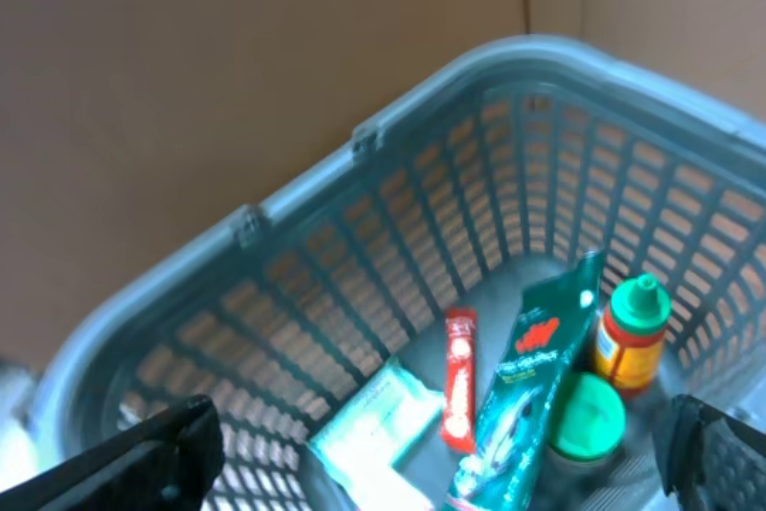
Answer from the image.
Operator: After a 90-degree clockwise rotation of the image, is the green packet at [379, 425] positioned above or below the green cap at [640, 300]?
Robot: above
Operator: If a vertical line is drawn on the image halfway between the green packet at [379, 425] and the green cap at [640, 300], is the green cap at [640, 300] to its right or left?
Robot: right
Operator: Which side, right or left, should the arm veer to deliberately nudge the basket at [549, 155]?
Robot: right
